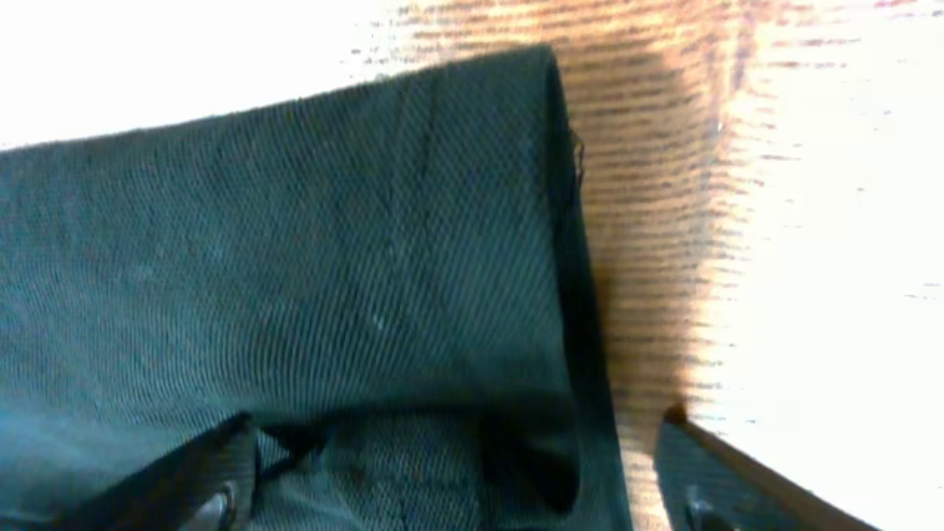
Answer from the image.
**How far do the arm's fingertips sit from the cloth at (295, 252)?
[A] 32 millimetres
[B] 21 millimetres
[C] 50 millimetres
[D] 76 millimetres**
C

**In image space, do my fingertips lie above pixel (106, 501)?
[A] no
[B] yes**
B

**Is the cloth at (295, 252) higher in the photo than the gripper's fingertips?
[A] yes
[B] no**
A

